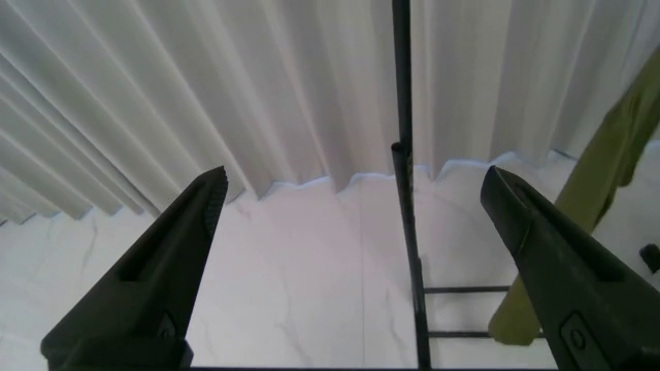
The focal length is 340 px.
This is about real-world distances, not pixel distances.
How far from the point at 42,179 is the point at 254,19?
1.325 m

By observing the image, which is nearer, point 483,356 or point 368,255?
point 483,356

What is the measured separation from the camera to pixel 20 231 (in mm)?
1791

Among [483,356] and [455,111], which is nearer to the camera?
[483,356]

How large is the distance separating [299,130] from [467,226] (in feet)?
2.443

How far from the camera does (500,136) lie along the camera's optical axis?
130.1 cm

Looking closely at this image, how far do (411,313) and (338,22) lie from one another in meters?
0.966

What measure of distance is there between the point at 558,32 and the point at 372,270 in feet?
3.116

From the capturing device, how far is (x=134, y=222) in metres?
1.637

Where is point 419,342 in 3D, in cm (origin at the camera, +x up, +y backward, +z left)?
(-47.4, -101.1, -27.8)

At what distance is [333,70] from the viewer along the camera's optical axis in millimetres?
1177

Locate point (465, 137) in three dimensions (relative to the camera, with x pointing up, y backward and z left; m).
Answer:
(0.194, -1.309, -0.541)

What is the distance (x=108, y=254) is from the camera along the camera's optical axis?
1.538 m

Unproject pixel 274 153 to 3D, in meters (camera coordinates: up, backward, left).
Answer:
(0.147, -1.451, 0.229)

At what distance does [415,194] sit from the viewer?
1377 millimetres

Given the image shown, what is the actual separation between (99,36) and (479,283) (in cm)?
142.6

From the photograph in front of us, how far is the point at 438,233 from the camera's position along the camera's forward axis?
1248mm

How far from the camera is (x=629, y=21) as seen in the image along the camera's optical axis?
0.949 m

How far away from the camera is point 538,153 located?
1.294m

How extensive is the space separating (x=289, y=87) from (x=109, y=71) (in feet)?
1.968
